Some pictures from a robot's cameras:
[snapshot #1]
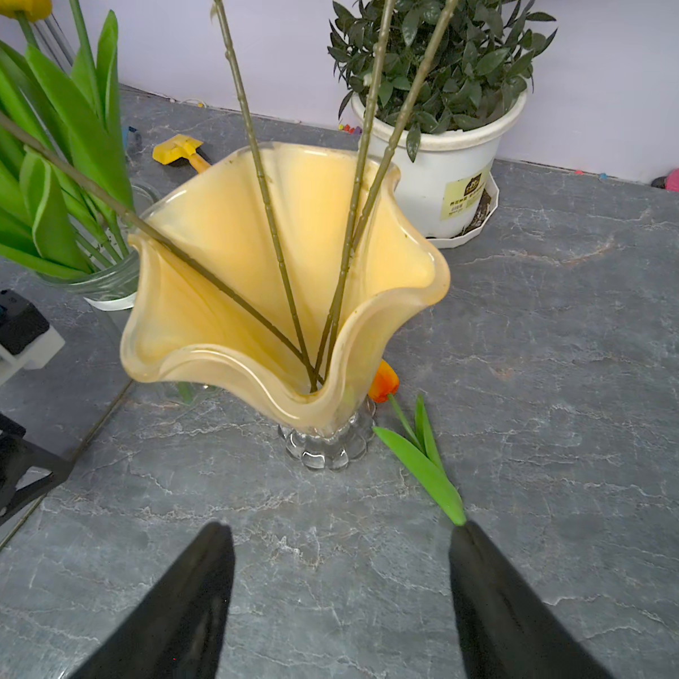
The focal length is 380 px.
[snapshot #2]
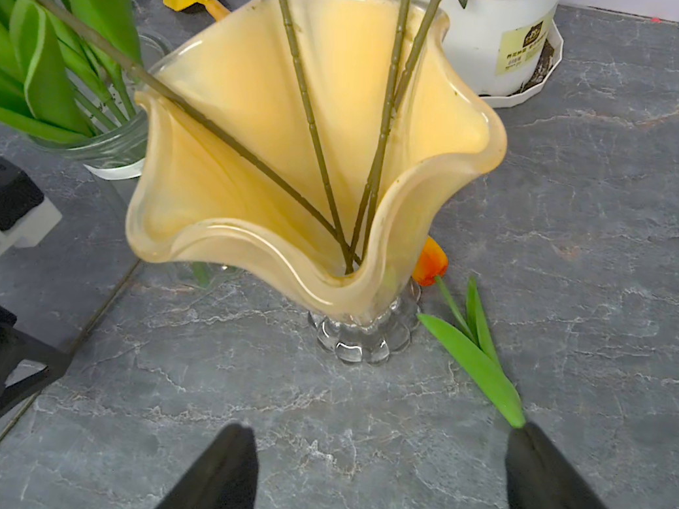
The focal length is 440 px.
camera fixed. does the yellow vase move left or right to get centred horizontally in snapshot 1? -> Right
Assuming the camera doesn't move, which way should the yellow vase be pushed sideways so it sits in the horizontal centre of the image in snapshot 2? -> Right
